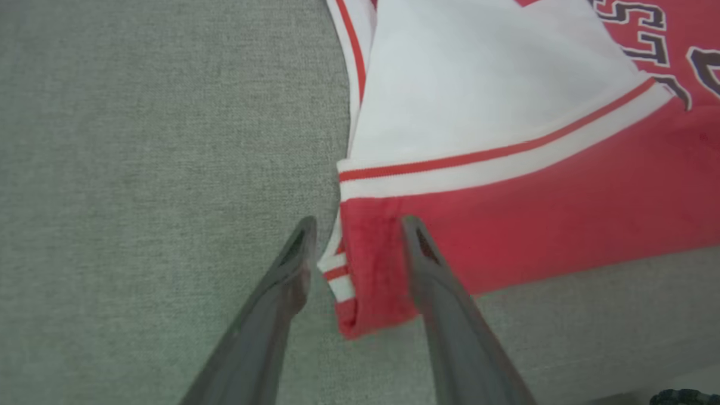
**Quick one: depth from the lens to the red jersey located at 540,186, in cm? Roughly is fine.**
13cm.

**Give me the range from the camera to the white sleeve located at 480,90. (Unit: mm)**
148mm.

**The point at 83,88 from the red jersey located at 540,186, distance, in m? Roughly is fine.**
0.21m.

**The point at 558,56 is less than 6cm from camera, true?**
No.

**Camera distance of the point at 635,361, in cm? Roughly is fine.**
12cm.

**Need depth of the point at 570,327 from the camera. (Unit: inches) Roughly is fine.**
5in.

